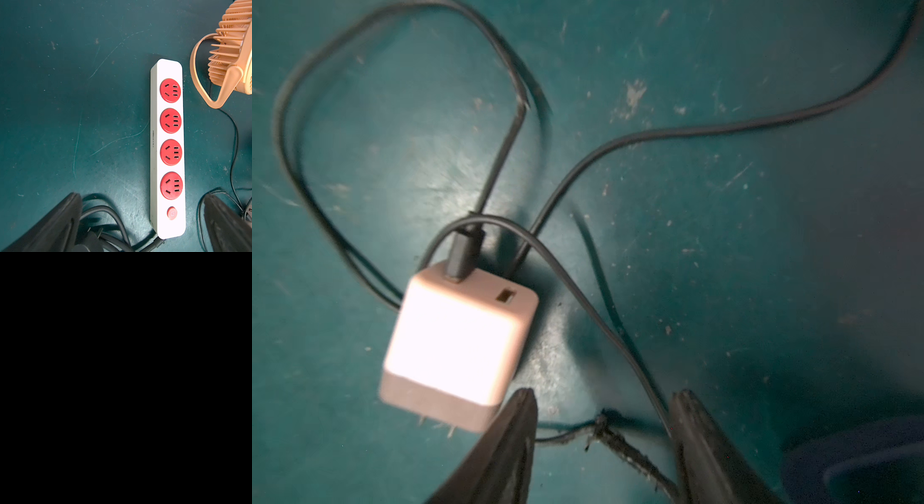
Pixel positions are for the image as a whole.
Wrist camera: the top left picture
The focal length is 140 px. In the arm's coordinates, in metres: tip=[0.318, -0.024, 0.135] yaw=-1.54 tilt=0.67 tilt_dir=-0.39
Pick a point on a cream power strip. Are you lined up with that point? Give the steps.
Cream power strip: pixel (168, 148)
Where the gripper would land, going straight down: (118, 169)
Gap right in the image ~ 0.066 m
Gap up in the image ~ 0.030 m
Image right, in the arm's axes = (cos(yaw), sin(yaw)) = (cos(-1.54), sin(-1.54)) = (0.031, -1.000)
Image up, in the arm's axes = (-sin(yaw), cos(yaw)) = (1.000, 0.031)
Move = gap right * image right + gap up * image up = 0.066 * (0.031, -1.000) + 0.030 * (1.000, 0.031) = (0.032, -0.065) m
New position = tip + move = (0.318, -0.024) + (0.032, -0.065) = (0.350, -0.089) m
Distance to move = sqrt(0.032**2 + (-0.065)**2) = 0.072 m
Lined up (within 0.02 m)? 0.072 >= 0.02, so no
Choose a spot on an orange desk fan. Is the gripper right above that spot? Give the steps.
Orange desk fan: pixel (248, 48)
Where the gripper would land, going straight down: (118, 169)
Gap right in the image ~ 0.143 m
Gap up in the image ~ 0.145 m
Image right, in the arm's axes = (cos(yaw), sin(yaw)) = (cos(-1.54), sin(-1.54)) = (0.031, -1.000)
Image up, in the arm's axes = (-sin(yaw), cos(yaw)) = (1.000, 0.031)
Move = gap right * image right + gap up * image up = 0.143 * (0.031, -1.000) + 0.145 * (1.000, 0.031) = (0.149, -0.139) m
New position = tip + move = (0.318, -0.024) + (0.149, -0.139) = (0.467, -0.163) m
Distance to move = sqrt(0.149**2 + (-0.139)**2) = 0.204 m
Lined up (within 0.02 m)? 0.204 >= 0.02, so no
